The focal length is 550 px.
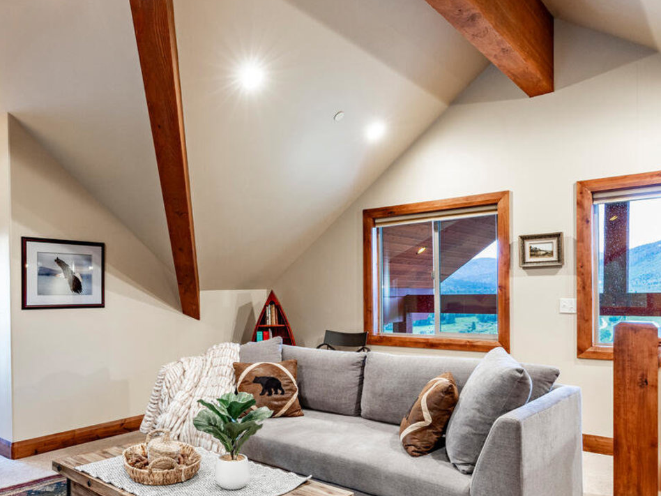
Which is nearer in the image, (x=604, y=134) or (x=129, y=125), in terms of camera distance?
(x=129, y=125)

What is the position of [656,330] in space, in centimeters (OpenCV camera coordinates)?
(167, 46, 327)

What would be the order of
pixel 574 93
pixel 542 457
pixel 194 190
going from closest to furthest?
1. pixel 542 457
2. pixel 194 190
3. pixel 574 93

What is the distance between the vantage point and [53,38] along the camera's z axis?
3.22 meters

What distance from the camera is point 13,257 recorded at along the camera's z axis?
12.5ft

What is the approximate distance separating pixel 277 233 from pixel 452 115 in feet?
6.05

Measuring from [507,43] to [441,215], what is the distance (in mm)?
1851

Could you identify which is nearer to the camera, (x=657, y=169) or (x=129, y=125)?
(x=129, y=125)

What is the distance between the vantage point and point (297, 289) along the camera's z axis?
6.02m

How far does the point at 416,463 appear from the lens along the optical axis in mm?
2504

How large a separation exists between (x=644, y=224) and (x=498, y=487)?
10.1 ft

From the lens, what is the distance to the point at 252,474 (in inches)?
88.0

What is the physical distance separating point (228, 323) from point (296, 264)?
3.28 feet

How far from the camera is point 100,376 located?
4.37 meters

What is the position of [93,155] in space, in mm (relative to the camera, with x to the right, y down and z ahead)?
(-1818, -703, 4018)

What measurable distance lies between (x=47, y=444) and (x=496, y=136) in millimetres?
4452

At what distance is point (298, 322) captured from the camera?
6008mm

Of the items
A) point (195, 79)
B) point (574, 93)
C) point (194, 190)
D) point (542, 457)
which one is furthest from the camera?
point (574, 93)

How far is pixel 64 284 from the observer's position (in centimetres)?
416

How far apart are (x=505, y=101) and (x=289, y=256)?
2385mm

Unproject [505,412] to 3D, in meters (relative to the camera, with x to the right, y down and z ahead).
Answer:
(0.70, 0.69, 2.40)

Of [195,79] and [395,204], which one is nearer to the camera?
[195,79]

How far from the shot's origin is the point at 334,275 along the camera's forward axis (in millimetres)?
5789
